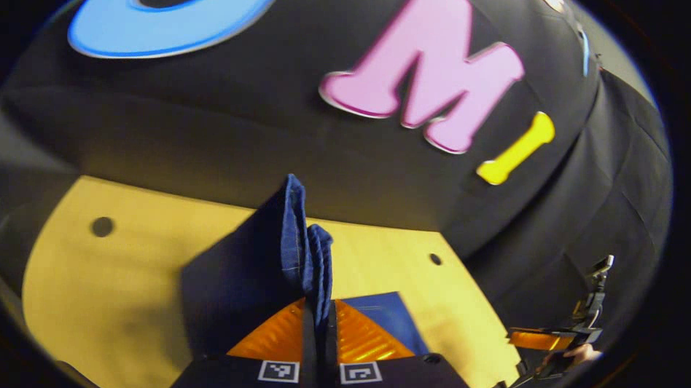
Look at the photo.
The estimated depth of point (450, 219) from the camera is 71.9 centimeters.
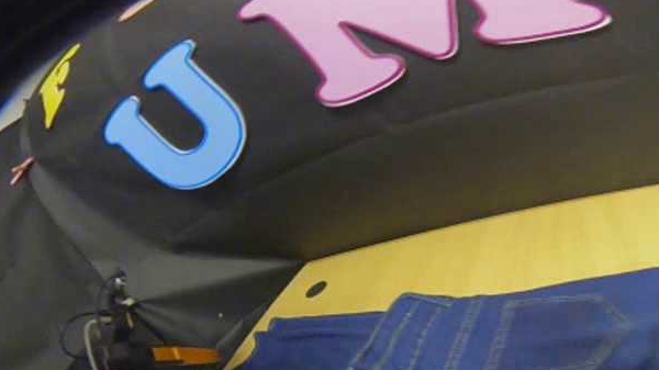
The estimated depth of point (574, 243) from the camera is 34.7 centimeters.
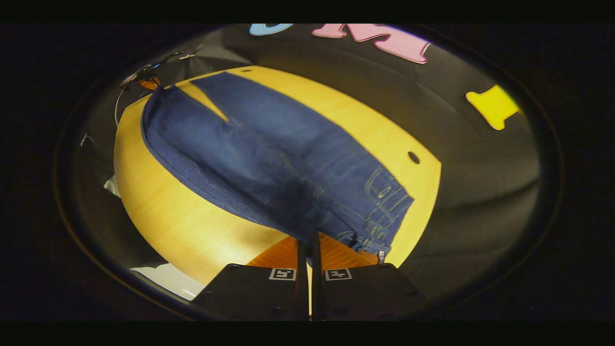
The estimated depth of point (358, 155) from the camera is 31.9 centimeters.
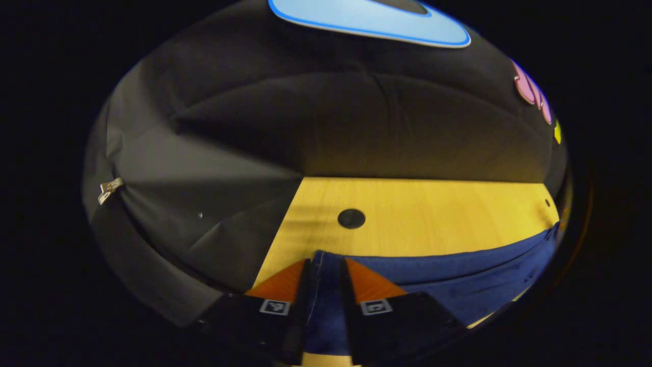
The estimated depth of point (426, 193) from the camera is 33.5 centimeters.
